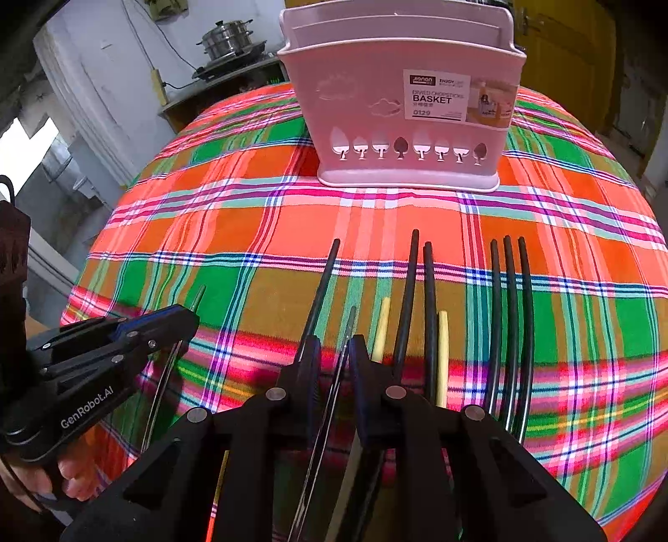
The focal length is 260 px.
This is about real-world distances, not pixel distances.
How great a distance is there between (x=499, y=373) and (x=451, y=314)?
0.041m

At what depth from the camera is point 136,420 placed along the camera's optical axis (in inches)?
4.86

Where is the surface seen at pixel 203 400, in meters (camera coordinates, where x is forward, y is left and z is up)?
(0.126, 0.076, -0.071)

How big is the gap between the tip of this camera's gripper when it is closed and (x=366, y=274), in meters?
0.046

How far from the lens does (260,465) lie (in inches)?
1.90

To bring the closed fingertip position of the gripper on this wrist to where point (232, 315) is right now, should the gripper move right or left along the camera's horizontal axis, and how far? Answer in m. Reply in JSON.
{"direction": "left", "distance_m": 0.063}

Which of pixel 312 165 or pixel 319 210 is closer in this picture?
pixel 319 210

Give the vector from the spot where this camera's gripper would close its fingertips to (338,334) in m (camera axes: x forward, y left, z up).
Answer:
(0.002, -0.002, 0.008)

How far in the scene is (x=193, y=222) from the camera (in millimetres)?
203

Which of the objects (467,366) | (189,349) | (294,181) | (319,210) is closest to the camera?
(467,366)

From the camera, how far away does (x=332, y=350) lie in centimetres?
12.8

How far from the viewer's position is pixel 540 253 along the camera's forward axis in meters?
0.123

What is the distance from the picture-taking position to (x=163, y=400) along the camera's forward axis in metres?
0.130

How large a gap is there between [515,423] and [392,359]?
0.247 ft

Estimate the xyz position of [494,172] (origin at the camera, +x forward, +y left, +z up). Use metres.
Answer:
(0.150, -0.120, 0.079)

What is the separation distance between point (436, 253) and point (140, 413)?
0.746ft

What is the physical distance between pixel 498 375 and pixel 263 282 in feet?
0.472

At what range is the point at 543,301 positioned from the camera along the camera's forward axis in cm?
11.1

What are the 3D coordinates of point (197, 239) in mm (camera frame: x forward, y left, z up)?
(191, 112, 34)

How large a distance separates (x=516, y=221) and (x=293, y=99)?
0.327m

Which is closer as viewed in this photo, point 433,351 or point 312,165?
point 433,351

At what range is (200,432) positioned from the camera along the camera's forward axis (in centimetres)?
5.7

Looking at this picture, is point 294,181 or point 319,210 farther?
point 294,181

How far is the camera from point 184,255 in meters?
0.187

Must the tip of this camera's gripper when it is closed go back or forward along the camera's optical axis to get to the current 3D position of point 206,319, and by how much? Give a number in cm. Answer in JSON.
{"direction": "forward", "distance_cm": 2.4}

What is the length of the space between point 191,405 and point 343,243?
140mm

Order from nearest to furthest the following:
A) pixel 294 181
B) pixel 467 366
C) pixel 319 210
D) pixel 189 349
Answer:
pixel 467 366
pixel 189 349
pixel 319 210
pixel 294 181
